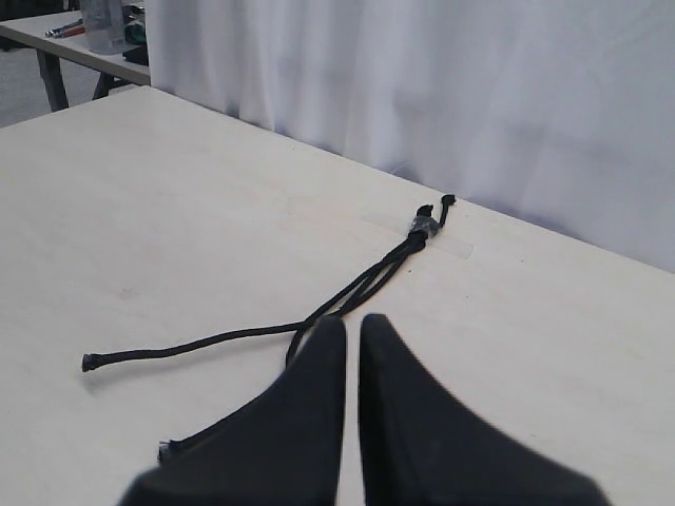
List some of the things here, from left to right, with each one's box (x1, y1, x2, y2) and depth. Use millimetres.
clear plastic container: [80, 0, 126, 55], 1056 mm
black cable: [81, 195, 455, 371], 542 mm
white curtain: [146, 0, 675, 271], 608 mm

